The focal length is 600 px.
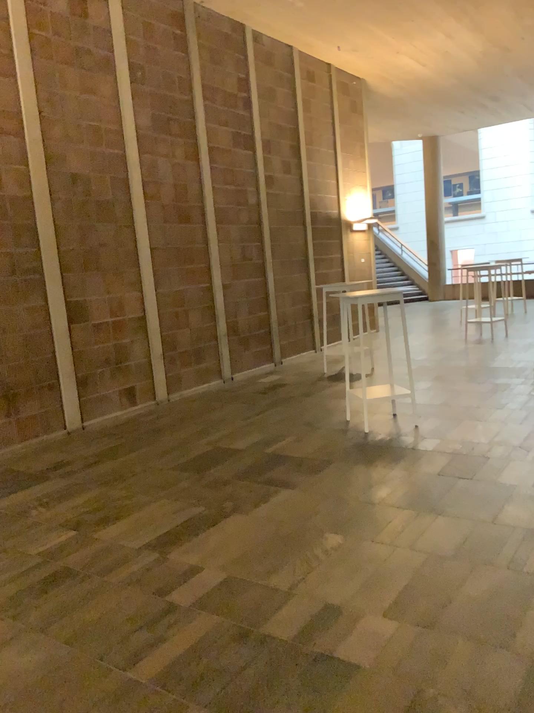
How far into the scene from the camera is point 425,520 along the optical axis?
3283mm

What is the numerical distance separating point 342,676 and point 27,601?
1.55 metres

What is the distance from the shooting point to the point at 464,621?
2369 millimetres

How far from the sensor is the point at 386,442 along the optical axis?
469 cm

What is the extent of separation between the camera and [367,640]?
2.30 meters

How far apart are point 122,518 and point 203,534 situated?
63cm

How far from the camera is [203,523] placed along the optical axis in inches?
138

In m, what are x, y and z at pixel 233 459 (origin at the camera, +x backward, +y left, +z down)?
(-4.61, 0.27, 0.81)

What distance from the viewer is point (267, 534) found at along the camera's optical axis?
129 inches

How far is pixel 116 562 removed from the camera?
311 cm

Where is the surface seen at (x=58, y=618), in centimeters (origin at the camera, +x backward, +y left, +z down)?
(-263, 93, 116)

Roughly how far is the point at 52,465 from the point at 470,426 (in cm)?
338

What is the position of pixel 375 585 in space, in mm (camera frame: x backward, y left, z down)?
(-2682, -484, 1037)

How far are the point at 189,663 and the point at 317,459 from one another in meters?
2.33

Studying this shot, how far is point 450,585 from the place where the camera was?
8.63 ft

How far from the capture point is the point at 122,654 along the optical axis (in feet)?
7.68

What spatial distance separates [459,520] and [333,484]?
2.99 feet
